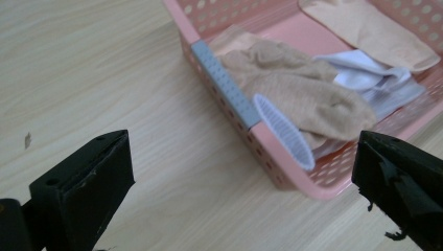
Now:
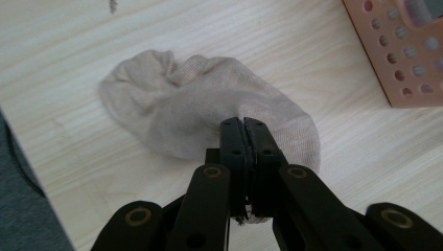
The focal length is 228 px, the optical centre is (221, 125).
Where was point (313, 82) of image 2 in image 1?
[205, 178]
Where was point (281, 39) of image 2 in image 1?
[172, 146]
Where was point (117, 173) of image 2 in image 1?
out of view
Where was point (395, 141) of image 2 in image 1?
[292, 222]
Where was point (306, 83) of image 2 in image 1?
[198, 180]
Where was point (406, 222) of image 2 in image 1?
on the gripper
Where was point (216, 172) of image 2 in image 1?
on the gripper
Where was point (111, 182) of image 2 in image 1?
out of view
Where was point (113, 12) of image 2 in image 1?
[27, 147]
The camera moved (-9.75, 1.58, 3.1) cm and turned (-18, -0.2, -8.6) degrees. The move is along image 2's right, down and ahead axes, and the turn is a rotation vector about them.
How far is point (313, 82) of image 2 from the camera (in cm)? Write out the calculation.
Match in image 1: (205, 178)
Lens distortion: small
Without the rotation = (205, 178) rotated by (18, 0.2, 8.6) degrees = (204, 103)
Shift in x = 204 - 313 = -109 px
Pixels from centre = 204 - 221 = -17 px
Depth = (focal length * move right - pixels from centre * move ahead) / shift = (228 * (-9.75) - (-17) * 3.1) / (-109) = (-2223 - (-52.7)) / (-109) = -2170.3 / (-109) = 19.9 cm
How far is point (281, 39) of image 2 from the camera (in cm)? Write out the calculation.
Match in image 1: (172, 146)
Lens distortion: small
Without the rotation = (172, 146) rotated by (18, 0.2, 8.6) degrees = (174, 66)
Shift in x = 174 - 281 = -107 px
Pixels from centre = 174 - 221 = -47 px
Depth = (focal length * move right - pixels from centre * move ahead) / shift = (228 * (-9.75) - (-47) * 3.1) / (-107) = (-2223 - (-145.7)) / (-107) = -2077.3 / (-107) = 19.4 cm
